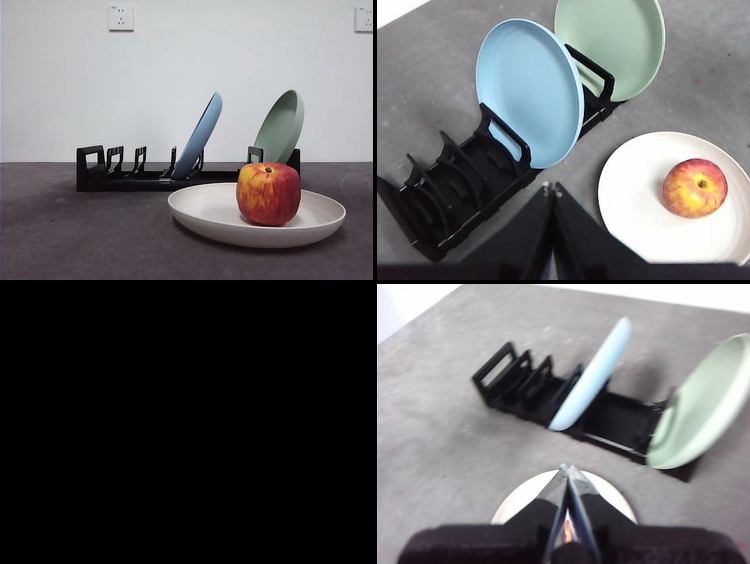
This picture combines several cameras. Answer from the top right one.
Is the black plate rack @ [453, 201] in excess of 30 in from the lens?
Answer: No.
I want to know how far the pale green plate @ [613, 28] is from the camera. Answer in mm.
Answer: Roughly 530 mm.
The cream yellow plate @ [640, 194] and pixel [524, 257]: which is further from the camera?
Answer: The cream yellow plate @ [640, 194].
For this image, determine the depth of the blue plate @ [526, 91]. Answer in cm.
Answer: Roughly 49.5 cm.
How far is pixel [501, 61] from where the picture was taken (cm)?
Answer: Roughly 50.1 cm.
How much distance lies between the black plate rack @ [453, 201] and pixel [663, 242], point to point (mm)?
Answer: Roughly 281 mm.
